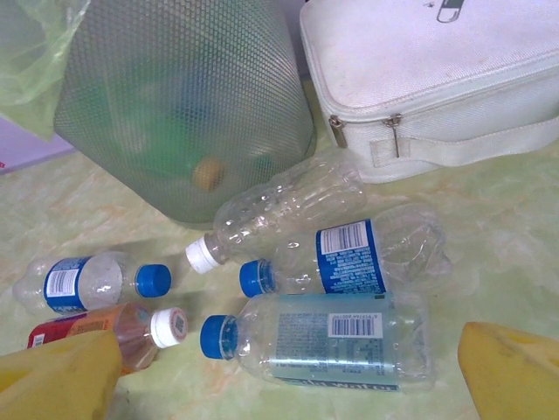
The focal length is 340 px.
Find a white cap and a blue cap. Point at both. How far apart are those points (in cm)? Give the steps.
White cap: at (168, 325), depth ≈ 26.8 cm
Blue cap: at (154, 276), depth ≈ 30.5 cm
Difference in the image plane ≈ 4.1 cm
Depth difference = 30.5 − 26.8 = 3.7 cm
Total distance = √(difference in the image plane² + depth difference²) = √(4.1² + 3.7²) = 5.5 cm
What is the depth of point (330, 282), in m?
0.238
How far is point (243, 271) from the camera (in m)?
0.278
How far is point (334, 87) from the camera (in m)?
0.278
